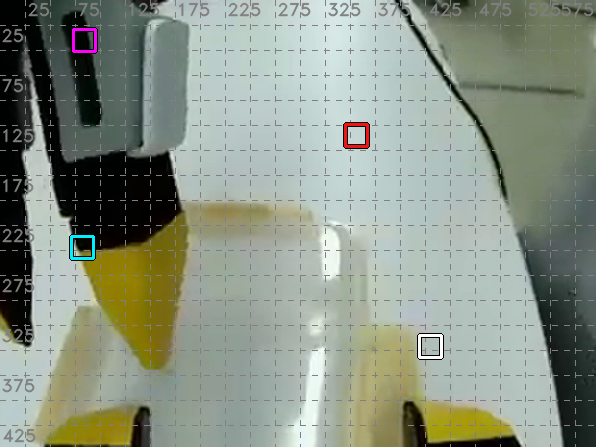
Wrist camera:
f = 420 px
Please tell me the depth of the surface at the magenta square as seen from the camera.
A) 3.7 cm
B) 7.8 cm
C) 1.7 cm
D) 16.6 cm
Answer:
B
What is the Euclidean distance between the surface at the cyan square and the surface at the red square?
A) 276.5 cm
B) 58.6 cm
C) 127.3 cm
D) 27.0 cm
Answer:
D
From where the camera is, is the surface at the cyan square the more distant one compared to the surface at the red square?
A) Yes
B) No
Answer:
B
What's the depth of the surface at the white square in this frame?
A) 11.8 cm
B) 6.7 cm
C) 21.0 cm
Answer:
C
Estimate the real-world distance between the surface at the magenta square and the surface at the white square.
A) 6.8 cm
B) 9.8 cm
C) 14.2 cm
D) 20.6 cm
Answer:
D
